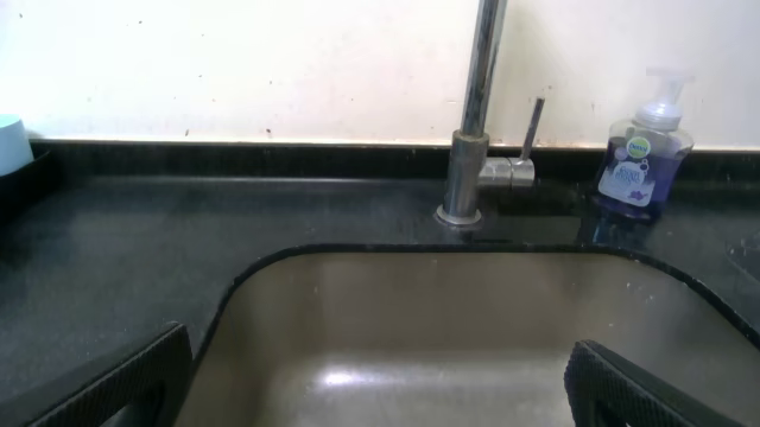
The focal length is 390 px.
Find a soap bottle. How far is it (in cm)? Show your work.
Position in the image: (650, 146)
Endpoints: (616, 211), (680, 75)
Size in the image = sqrt((680 - 616)**2 + (211 - 75)**2) = 150 px
Physical size ~ 15.2 cm
Distance from the camera = focal length * physical size / size in the image = 390 * 15.2 / 150 = 39.5 cm
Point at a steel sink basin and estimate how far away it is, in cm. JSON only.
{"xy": [365, 338], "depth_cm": 44.9}
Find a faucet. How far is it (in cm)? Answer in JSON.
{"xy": [476, 171], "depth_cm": 39.2}
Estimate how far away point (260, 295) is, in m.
0.366
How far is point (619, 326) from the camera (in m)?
0.421
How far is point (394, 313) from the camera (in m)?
0.433
